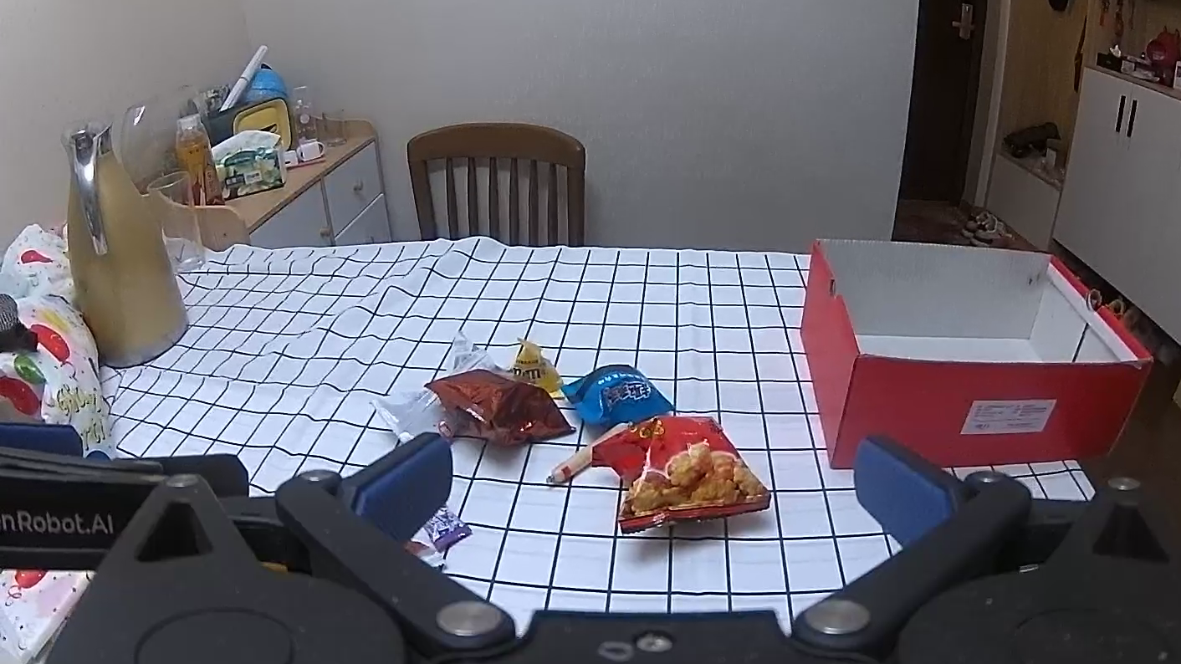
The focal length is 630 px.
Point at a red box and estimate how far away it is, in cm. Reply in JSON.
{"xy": [983, 318], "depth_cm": 60.7}
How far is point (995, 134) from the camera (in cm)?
277.2
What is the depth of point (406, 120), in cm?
134.3
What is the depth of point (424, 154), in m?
1.35
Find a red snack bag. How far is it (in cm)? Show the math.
Position in the image: (680, 469)
Endpoints: (670, 415), (688, 519)
Apparent size = √((688 − 670)² + (519 − 415)²) = 106 px
True size ≈ 7.1 cm
Distance = focal length × true size / apparent size = 630 × 7.1 / 106 = 42.2 cm
